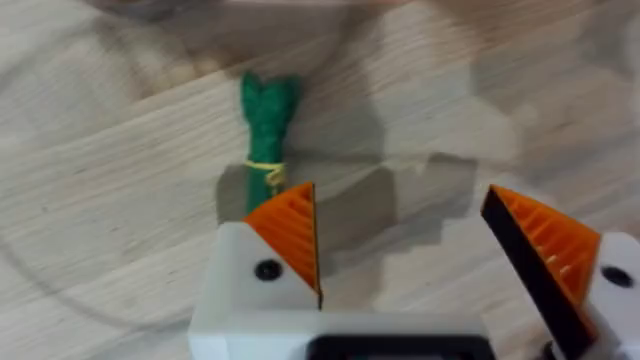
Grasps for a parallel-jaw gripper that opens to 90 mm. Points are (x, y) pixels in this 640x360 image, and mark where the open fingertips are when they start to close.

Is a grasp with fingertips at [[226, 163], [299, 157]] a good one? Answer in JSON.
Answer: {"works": true}

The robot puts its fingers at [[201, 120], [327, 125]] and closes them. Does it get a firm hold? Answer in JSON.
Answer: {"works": true}

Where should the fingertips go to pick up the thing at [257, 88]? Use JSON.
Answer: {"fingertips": [[229, 140], [300, 139]]}

